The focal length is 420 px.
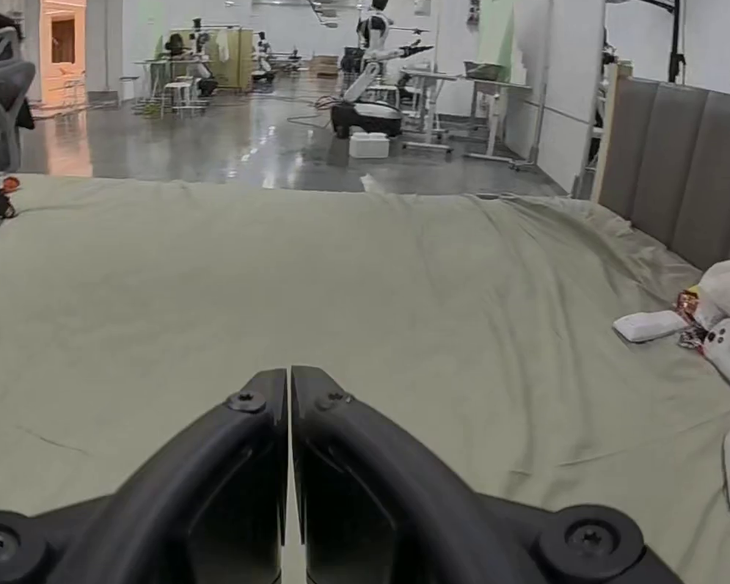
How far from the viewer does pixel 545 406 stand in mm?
423

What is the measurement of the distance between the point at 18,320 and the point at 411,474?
0.562 meters

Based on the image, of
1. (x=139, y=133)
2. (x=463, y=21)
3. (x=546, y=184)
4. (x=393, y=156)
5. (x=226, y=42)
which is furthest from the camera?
(x=226, y=42)

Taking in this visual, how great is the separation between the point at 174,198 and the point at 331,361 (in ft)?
2.007

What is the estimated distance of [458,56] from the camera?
4968 millimetres

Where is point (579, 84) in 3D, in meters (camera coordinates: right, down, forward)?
(1.513, -1.289, 2.360)

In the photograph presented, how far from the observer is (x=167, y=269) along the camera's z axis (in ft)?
1.924

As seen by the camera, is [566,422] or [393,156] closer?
[566,422]

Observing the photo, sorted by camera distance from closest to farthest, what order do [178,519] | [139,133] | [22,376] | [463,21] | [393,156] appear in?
[178,519] → [22,376] → [393,156] → [139,133] → [463,21]

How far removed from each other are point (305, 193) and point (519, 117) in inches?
132.65

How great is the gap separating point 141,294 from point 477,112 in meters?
4.919

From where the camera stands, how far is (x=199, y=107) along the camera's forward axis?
4915 millimetres

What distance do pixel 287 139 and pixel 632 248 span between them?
3.647 m

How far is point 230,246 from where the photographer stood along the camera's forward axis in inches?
26.87

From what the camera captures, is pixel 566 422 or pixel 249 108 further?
pixel 249 108

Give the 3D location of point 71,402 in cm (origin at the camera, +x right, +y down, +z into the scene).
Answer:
(-27.9, 12.7, 34.0)

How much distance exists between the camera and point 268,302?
551 millimetres

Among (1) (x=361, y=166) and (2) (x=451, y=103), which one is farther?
(2) (x=451, y=103)

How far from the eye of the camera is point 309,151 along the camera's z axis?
3484 mm

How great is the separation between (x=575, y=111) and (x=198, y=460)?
3073 millimetres

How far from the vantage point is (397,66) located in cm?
414.3

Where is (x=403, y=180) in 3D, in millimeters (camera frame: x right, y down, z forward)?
(289, -789, 2912)

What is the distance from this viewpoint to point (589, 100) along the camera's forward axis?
2260mm
